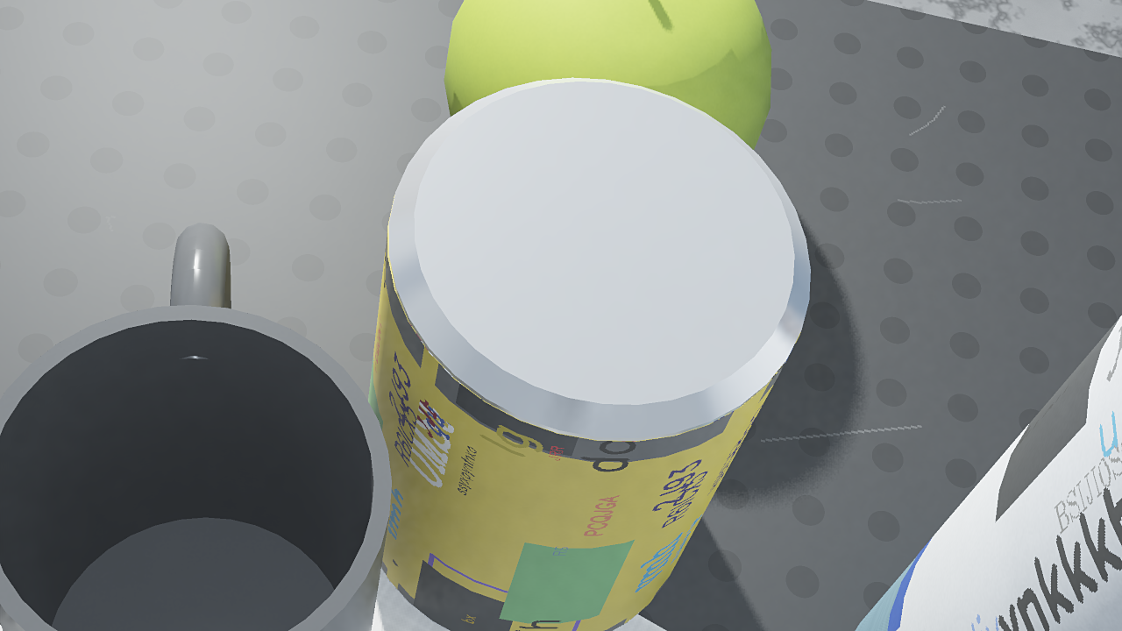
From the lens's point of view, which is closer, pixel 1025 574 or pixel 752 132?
pixel 1025 574

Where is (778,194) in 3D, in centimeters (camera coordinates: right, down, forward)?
(3.9, -2.1, 29.7)

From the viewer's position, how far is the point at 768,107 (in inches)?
15.52

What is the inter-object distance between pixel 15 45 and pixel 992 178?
0.843ft

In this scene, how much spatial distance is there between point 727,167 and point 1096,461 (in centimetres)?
8.6

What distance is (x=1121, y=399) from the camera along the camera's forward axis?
0.785ft

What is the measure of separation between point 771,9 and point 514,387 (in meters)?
0.231

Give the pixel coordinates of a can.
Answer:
[572, 348]

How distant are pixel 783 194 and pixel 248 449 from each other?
0.117m

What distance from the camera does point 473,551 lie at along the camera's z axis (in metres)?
0.319

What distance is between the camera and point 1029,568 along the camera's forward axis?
266mm

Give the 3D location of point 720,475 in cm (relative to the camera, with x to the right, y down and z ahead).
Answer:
(3.0, 3.0, 31.6)

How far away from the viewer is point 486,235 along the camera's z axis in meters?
0.282

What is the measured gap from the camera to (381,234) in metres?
0.411

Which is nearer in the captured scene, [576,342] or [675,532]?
[576,342]

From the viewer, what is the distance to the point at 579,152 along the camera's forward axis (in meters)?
0.294

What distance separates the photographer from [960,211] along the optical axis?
442 mm

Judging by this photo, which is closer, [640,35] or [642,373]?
[642,373]
